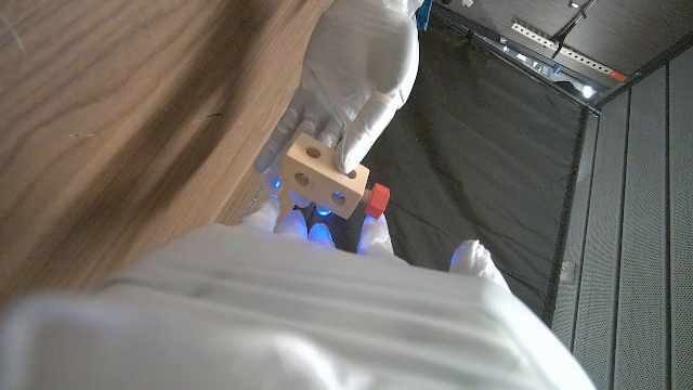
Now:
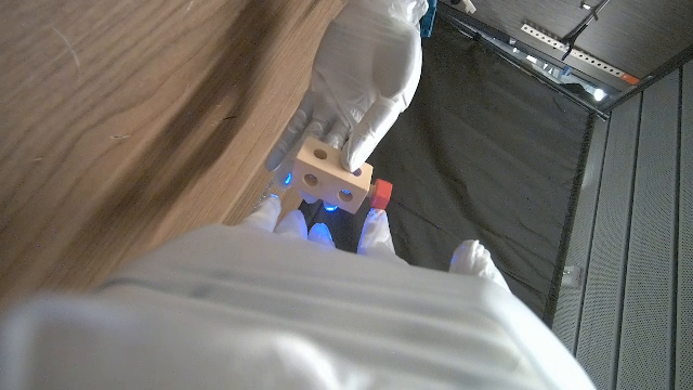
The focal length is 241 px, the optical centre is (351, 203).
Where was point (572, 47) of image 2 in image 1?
[561, 45]
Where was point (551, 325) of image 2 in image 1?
[551, 324]
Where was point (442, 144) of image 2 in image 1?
[437, 143]
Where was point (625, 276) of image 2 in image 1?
[619, 271]
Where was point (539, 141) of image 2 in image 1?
[534, 138]
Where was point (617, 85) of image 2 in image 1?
[606, 82]
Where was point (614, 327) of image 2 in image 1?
[610, 322]
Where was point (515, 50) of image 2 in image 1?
[506, 49]
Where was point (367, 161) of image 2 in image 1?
[362, 163]
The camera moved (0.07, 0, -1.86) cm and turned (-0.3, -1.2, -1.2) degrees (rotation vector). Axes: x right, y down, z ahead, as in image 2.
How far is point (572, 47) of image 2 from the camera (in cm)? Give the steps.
In image 1: (561, 45)
Lens distortion: small, but non-square pixels can throw off triangulation
Depth ≈ 159.1 cm
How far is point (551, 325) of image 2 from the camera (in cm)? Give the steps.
In image 1: (551, 324)
Lens distortion: small, but non-square pixels can throw off triangulation
Depth ≈ 71.8 cm
